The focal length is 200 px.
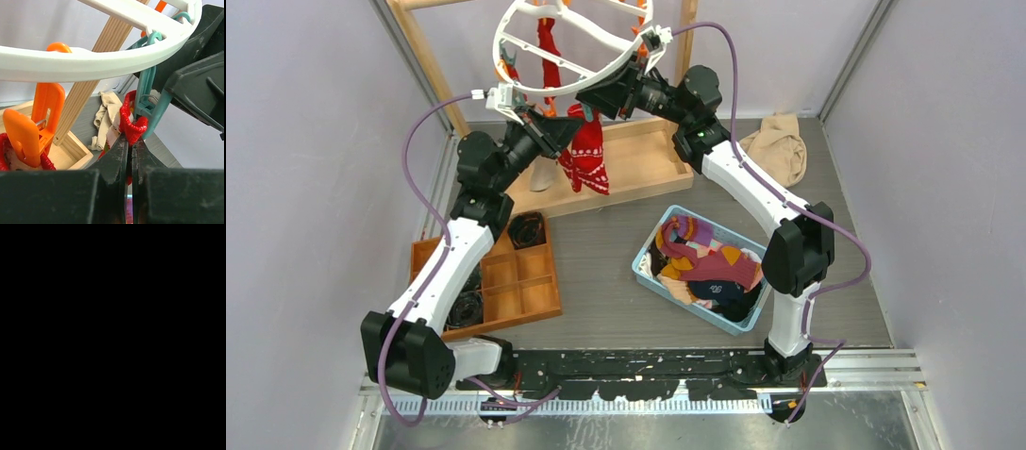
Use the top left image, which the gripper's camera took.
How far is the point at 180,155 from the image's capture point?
85.3 cm

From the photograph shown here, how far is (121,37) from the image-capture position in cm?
38.9

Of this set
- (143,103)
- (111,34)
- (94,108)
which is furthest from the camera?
(94,108)

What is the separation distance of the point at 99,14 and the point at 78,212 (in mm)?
630

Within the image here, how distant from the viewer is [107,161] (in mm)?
91

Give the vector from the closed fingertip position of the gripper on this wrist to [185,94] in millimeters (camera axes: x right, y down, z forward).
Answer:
(35, -30, -22)

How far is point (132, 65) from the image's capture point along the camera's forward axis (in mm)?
104

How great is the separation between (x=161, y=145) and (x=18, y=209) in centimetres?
88.0

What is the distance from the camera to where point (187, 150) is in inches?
32.82

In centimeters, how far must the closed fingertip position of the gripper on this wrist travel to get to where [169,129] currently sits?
77.2

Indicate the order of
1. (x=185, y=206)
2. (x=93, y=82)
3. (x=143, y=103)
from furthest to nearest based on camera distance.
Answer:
1. (x=93, y=82)
2. (x=143, y=103)
3. (x=185, y=206)

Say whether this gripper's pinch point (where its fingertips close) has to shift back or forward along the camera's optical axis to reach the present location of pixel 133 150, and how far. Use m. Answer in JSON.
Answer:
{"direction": "back", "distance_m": 0.043}

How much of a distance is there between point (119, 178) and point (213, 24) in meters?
0.168

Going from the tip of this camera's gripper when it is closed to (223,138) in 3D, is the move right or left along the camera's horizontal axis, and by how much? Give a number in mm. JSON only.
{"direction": "right", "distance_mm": 148}

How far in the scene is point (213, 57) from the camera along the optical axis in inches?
5.41

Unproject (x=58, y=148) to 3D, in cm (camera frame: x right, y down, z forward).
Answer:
(-15.0, 10.2, 58.5)

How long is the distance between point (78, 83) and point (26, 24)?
7.09 inches

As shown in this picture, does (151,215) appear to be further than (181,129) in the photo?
No

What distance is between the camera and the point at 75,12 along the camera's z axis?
0.532 m

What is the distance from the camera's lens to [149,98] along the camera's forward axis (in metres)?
0.137

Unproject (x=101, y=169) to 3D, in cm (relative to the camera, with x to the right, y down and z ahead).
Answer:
(-0.4, 2.3, 8.2)

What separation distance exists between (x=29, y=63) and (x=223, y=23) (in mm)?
186

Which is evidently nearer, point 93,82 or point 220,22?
point 220,22

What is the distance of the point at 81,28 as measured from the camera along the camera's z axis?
1.923 feet

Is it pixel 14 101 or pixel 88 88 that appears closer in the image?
pixel 88 88

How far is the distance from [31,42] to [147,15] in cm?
46.6

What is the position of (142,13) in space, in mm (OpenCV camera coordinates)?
(21, -66, 134)
